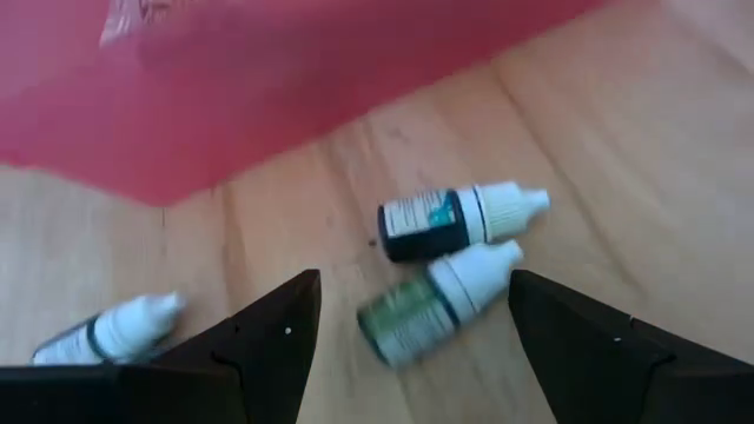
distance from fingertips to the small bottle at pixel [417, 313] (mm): 12
